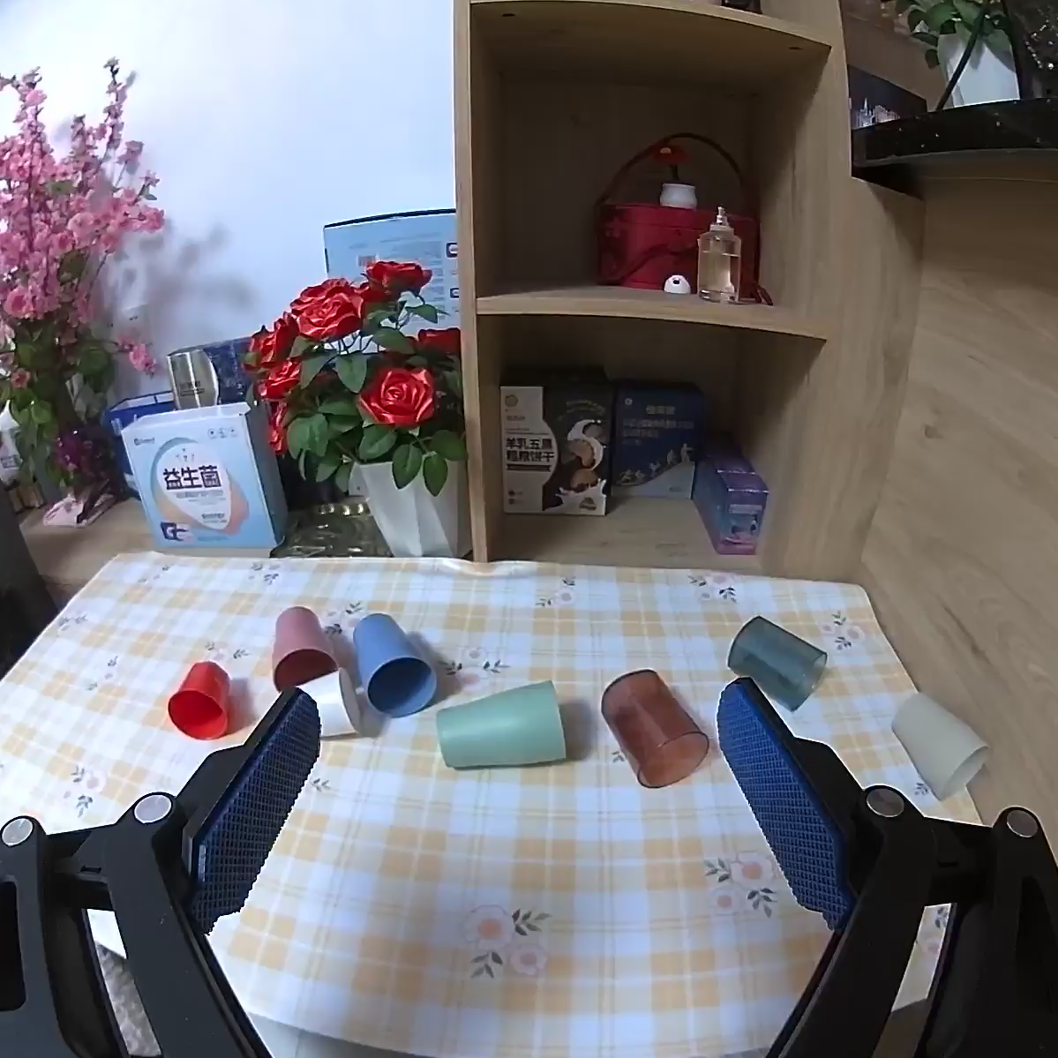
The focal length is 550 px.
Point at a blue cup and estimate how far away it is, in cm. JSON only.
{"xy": [397, 679], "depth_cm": 54.1}
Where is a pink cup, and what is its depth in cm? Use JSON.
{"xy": [303, 658], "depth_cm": 53.0}
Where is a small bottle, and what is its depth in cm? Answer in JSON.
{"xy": [721, 248], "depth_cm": 56.8}
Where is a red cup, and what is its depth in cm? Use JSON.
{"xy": [201, 702], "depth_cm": 49.8}
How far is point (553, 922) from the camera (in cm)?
33.8
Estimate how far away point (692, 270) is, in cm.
66.4
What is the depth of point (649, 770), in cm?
44.1
